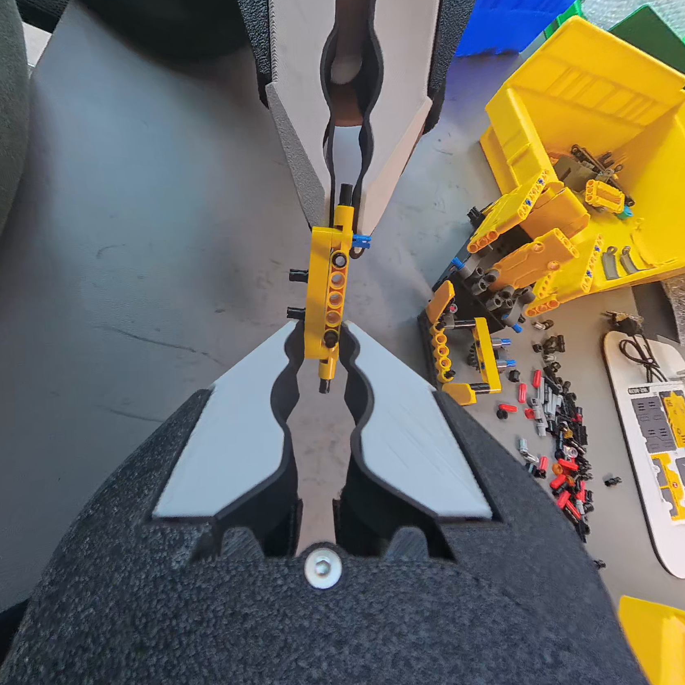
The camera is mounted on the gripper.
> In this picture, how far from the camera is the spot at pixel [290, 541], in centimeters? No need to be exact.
That's 16 cm.
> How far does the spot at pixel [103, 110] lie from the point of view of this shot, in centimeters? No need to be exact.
It's about 18 cm away.
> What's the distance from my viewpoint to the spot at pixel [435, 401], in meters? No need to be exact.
The spot at pixel [435, 401] sits about 0.09 m away.
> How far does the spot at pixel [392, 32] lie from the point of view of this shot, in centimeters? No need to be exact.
The spot at pixel [392, 32] sits about 13 cm away.
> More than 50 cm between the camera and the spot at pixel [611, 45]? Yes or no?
no
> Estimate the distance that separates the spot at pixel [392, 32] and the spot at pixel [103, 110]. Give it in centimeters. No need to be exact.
Close to 16 cm.
